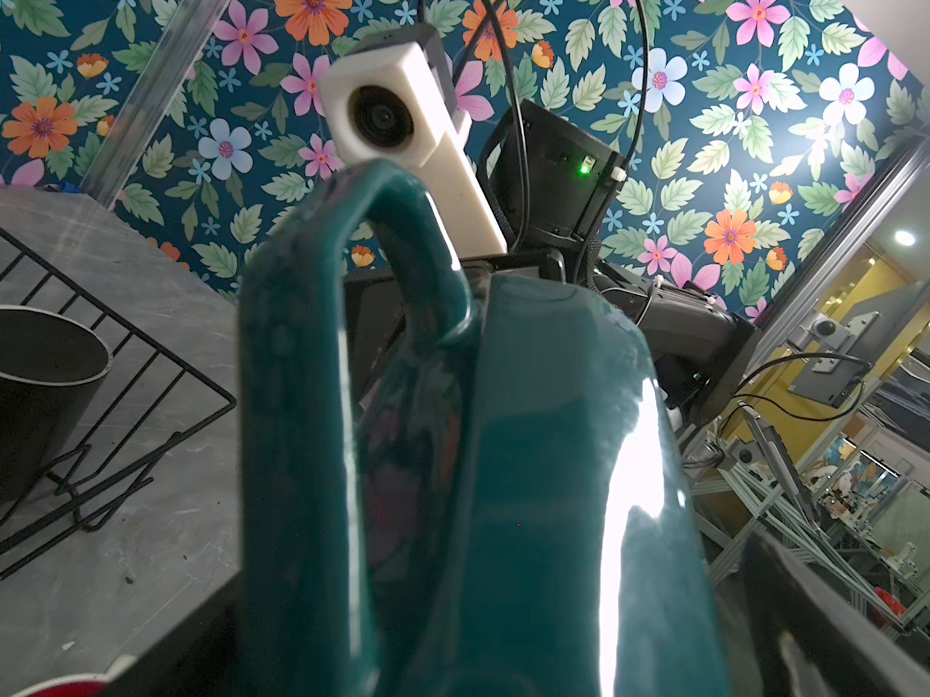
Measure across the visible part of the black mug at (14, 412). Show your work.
Real span ≈ 12.3 cm
Endpoints: (14, 306), (14, 499)
Apparent span = 499 − 306 = 193 px
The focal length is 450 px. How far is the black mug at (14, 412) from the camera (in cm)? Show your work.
Distance = focal length × real span / apparent span = 450 × 12.3 / 193 = 28.7 cm
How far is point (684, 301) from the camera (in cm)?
35.7
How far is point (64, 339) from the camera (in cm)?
31.3
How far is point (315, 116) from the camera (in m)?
0.721
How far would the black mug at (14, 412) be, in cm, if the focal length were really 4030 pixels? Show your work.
Distance = focal length × real span / apparent span = 4030 × 12.3 / 193 = 256.8 cm
